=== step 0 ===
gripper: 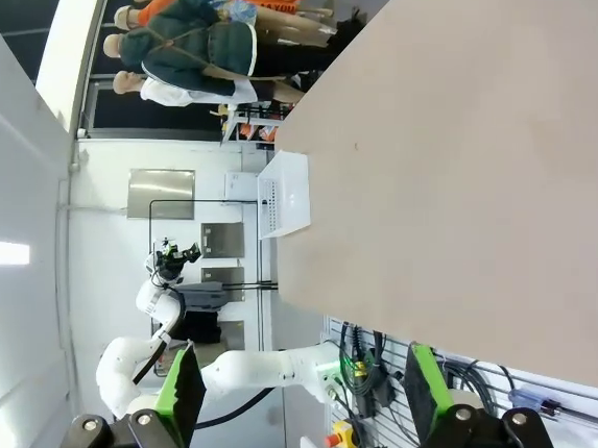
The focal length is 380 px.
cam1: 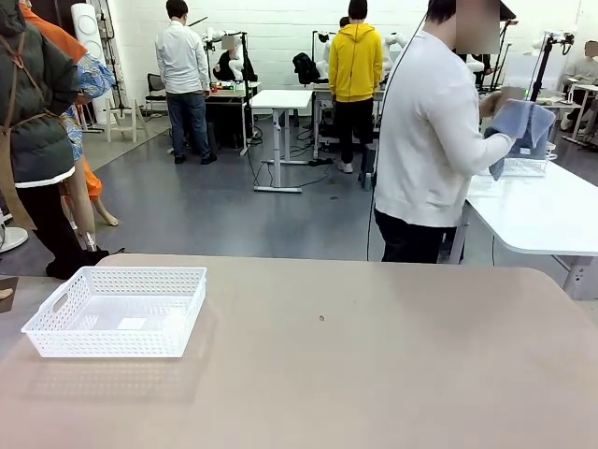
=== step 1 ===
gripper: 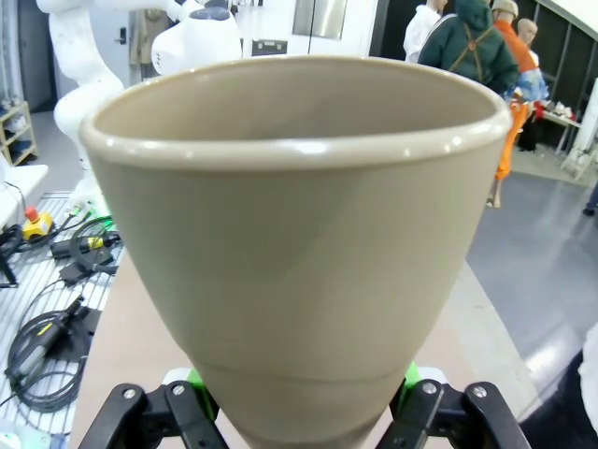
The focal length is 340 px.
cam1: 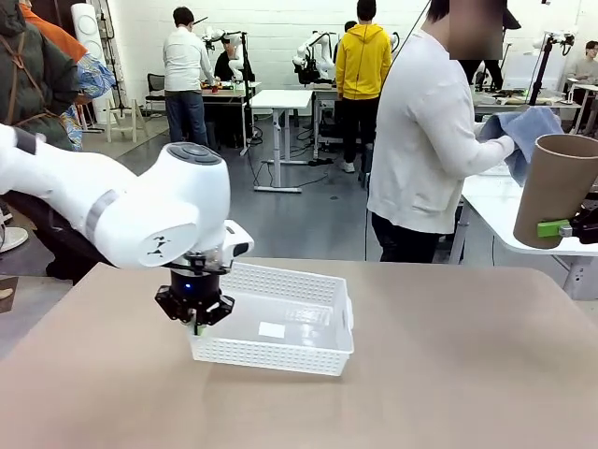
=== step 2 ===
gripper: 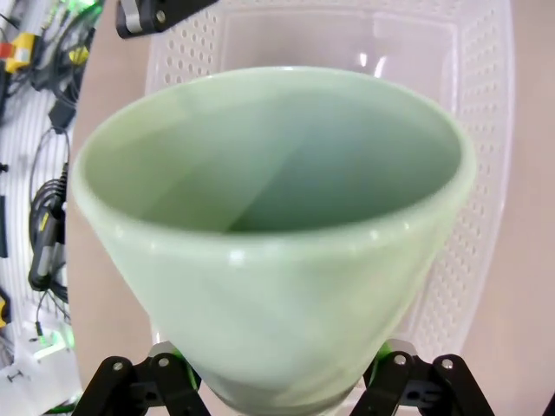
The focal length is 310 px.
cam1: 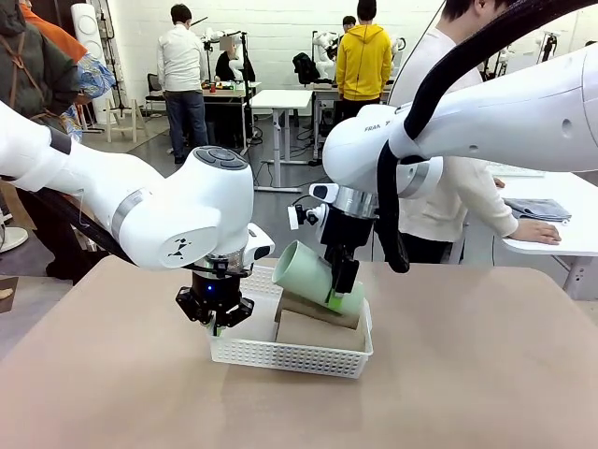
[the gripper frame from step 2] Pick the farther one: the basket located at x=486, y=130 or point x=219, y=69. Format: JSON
{"answer": "point x=219, y=69"}
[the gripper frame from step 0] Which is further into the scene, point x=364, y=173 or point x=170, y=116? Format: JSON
{"answer": "point x=170, y=116"}
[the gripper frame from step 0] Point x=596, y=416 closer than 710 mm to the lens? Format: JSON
{"answer": true}
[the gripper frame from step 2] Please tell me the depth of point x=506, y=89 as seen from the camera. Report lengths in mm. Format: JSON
{"answer_mm": 120}
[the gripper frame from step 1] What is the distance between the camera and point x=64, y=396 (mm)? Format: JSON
{"answer_mm": 470}
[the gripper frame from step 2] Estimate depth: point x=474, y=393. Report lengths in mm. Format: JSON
{"answer_mm": 70}
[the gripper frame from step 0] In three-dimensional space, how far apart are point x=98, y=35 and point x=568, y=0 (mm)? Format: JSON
{"answer_mm": 4934}
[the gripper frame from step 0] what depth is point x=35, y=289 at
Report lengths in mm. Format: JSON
{"answer_mm": 2772}
